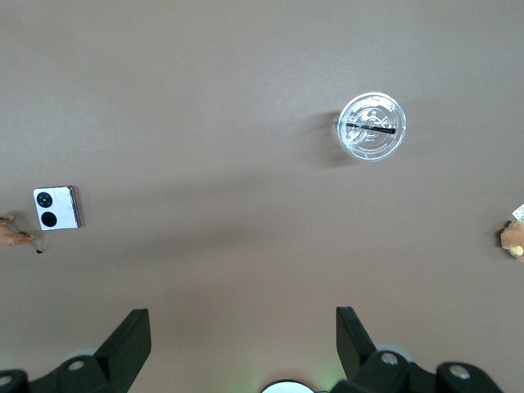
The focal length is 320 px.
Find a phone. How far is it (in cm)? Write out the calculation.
Pixel: (57, 209)
Endpoints: (53, 187), (59, 228)
Apparent size = √((59 − 53)² + (228 − 187)²) = 41 px
Actual size ≈ 8.4 cm
Depth = focal length × actual size ÷ apparent size = 320 × 8.4 ÷ 41 = 65.6 cm
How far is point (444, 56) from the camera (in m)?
0.560
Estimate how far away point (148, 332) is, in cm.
15.0
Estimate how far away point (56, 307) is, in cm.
68.8
